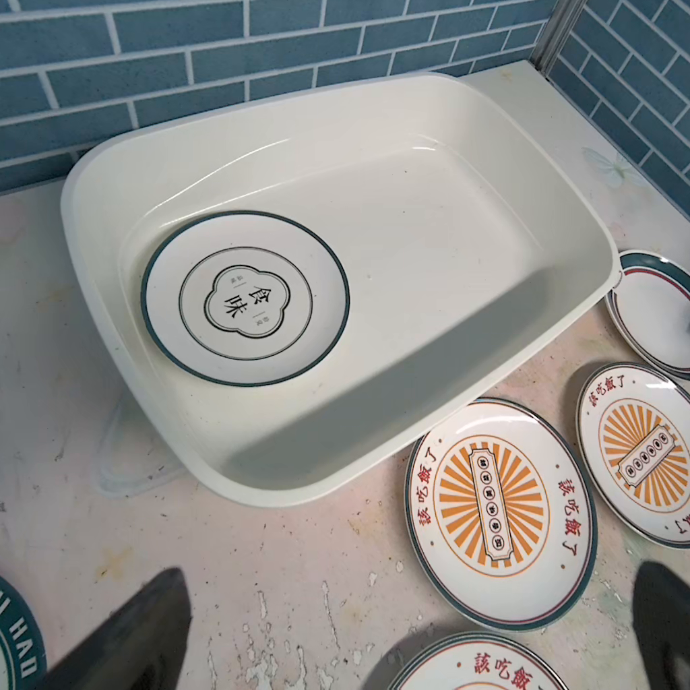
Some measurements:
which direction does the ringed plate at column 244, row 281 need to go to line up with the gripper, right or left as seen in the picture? right
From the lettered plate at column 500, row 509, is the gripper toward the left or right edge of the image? left
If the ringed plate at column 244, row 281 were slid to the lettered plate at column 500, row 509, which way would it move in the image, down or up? down
